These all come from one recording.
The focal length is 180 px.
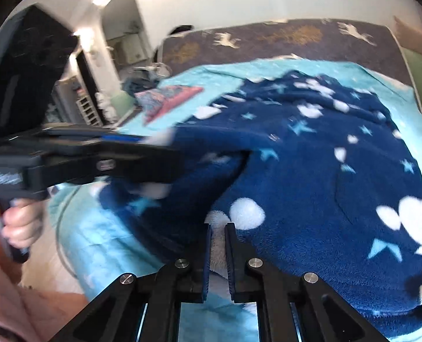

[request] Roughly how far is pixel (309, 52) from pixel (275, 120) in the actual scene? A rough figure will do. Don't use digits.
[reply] Ninety-two centimetres.
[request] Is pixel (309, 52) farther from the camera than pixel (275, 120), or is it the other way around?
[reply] Pixel (309, 52).
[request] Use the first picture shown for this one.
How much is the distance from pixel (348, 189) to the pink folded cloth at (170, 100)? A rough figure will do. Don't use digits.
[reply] Sixty-eight centimetres.
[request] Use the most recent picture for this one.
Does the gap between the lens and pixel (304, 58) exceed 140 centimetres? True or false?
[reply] False.
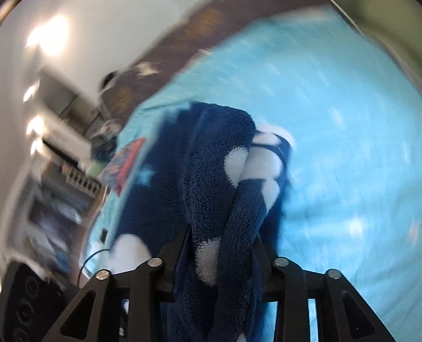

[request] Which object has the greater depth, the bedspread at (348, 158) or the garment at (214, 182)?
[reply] The bedspread.
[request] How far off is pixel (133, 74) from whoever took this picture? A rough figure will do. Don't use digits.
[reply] One hundred twenty-three centimetres.
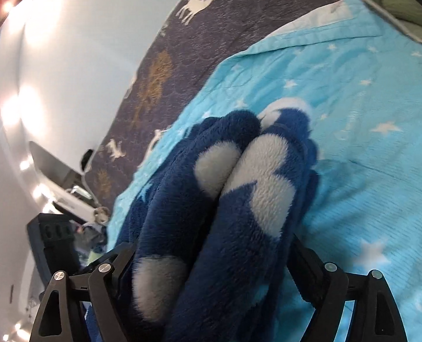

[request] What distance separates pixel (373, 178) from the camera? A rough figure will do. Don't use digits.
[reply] Nine centimetres.
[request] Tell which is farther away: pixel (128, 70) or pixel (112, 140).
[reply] Pixel (112, 140).
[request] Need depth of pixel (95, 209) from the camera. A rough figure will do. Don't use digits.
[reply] One hundred nineteen centimetres.
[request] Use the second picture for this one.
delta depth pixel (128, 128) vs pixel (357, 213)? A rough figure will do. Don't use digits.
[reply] One hundred thirteen centimetres.
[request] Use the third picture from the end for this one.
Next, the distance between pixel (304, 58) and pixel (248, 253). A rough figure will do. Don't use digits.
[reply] One hundred six centimetres.
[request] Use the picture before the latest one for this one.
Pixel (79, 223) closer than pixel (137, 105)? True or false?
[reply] False.
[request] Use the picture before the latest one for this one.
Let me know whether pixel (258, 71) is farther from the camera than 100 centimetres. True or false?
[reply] False.
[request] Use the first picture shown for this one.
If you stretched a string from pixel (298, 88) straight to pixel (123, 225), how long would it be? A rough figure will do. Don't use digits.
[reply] Thirty-eight centimetres.
